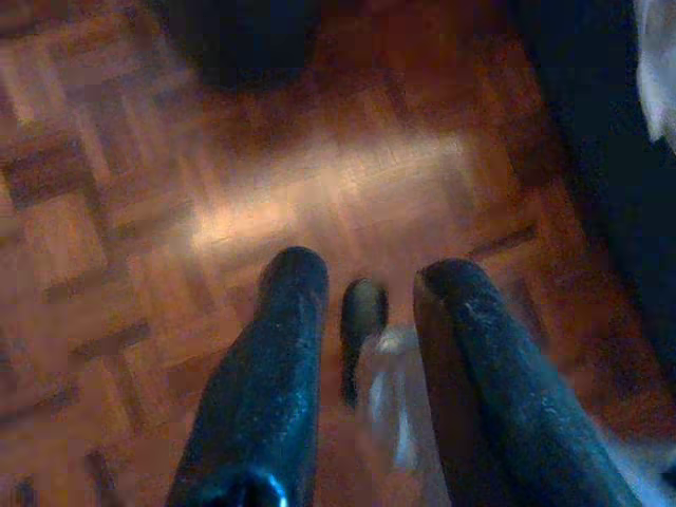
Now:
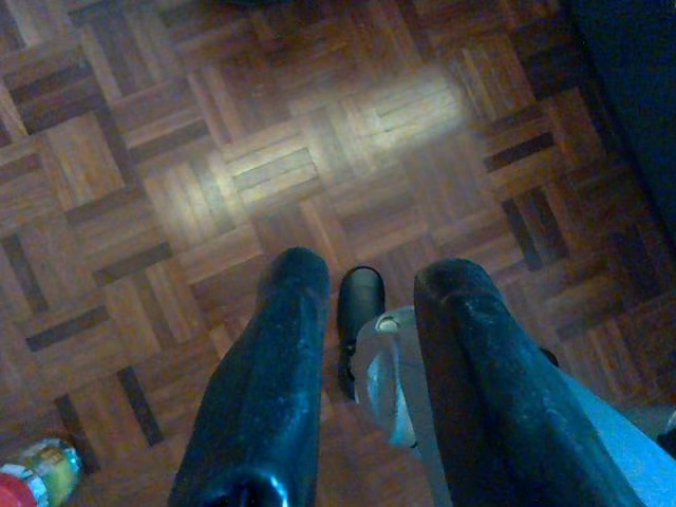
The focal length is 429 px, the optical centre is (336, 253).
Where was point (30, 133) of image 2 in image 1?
[16, 209]
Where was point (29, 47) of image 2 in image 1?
[23, 125]
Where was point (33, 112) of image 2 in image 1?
[21, 188]
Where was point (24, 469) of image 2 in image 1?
out of view
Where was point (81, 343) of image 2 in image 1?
[50, 425]
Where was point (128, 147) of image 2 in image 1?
[113, 225]
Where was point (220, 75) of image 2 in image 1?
[209, 158]
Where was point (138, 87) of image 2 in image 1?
[128, 166]
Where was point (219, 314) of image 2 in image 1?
[194, 398]
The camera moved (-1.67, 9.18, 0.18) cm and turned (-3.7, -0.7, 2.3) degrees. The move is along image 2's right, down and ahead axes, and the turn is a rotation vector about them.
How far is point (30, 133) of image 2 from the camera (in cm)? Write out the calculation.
Match in image 1: (16, 209)
Lens distortion: small
Corrected for the turn = (16, 209) rotated by (3.7, 0.7, -2.3) degrees = (20, 194)
Disparity in y = 194 − 133 = 61 px
Pixels from centre = 194 − 253 = -59 px
Depth = (focal length × move down − pixels from centre × move ahead) ÷ disparity = (429 × 9.18 − (-59) × 0.18) ÷ 61 = (3938.22 − (-10.62)) ÷ 61 = 3948.84 ÷ 61 = 64.7 cm
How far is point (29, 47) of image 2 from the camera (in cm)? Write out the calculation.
Match in image 1: (23, 125)
Lens distortion: small
Corrected for the turn = (23, 125) rotated by (3.7, 0.7, -2.3) degrees = (19, 108)
Disparity in y = 108 − 47 = 61 px
Pixels from centre = 108 − 253 = -145 px
Depth = (focal length × move down − pixels from centre × move ahead) ÷ disparity = (429 × 9.18 − (-145) × 0.18) ÷ 61 = (3938.22 − (-26.1)) ÷ 61 = 3964.32 ÷ 61 = 65.0 cm
